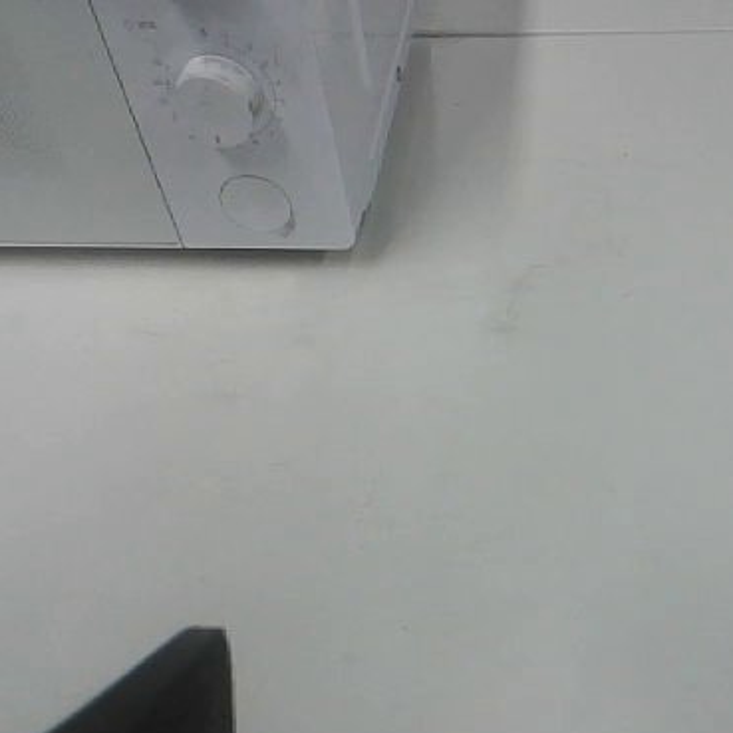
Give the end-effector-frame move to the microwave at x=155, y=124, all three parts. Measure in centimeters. 15.6 cm left, 4.3 cm up and 39.4 cm forward
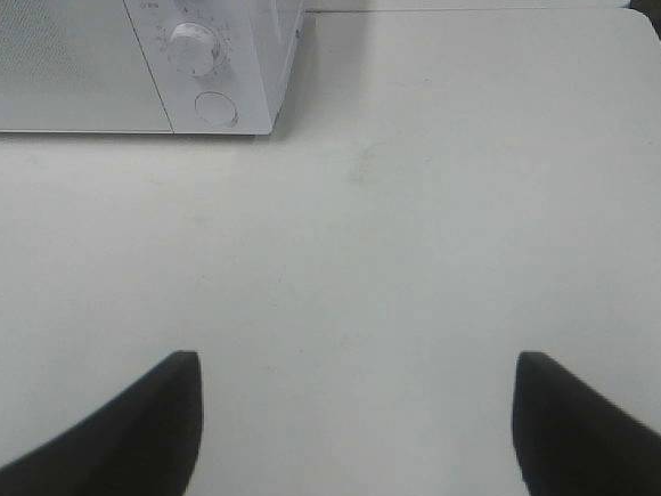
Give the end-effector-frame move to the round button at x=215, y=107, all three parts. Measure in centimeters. 11.7 cm left, 0.5 cm up and 41.2 cm forward
